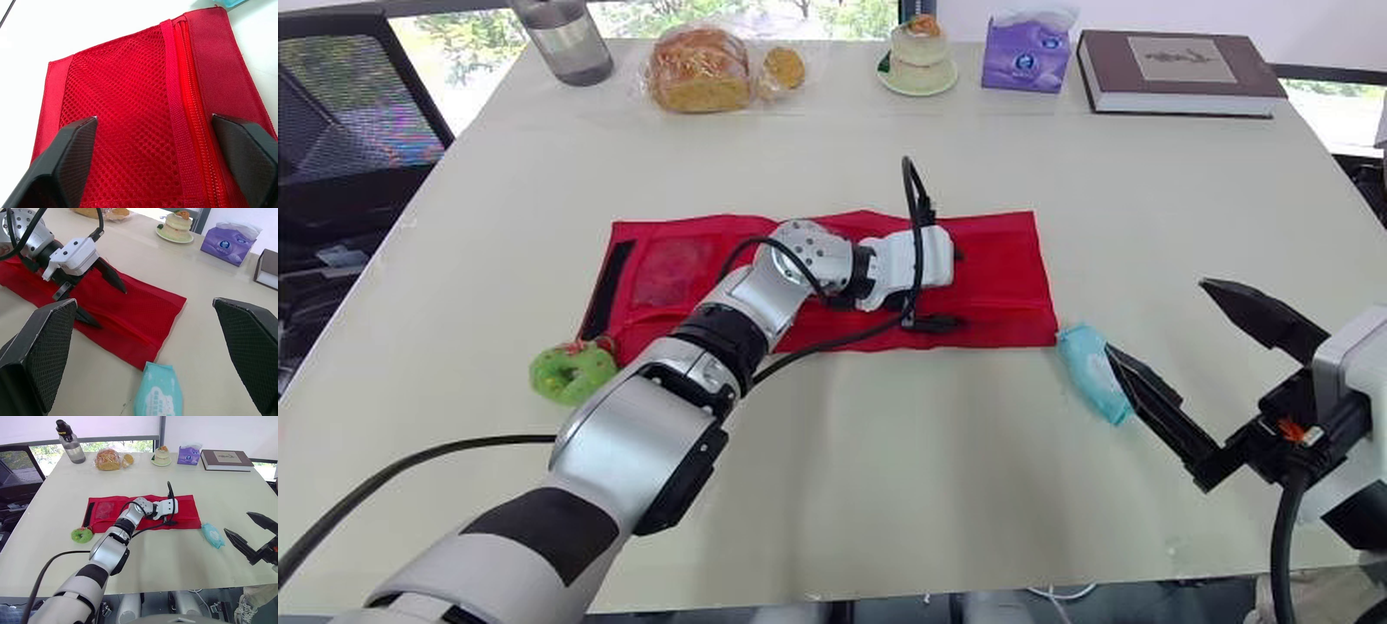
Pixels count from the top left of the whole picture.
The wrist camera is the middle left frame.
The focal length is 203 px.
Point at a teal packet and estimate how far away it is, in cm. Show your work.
Pixel: (156, 398)
Edge pixels: (138, 390), (181, 390)
Apparent size = 181 - 138 = 43 px
Physical size ≈ 4.9 cm
Depth = focal length * physical size / apparent size = 203 * 4.9 / 43 = 23.1 cm
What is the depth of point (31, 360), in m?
0.060
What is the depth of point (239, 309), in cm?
8.0
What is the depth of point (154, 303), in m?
0.349
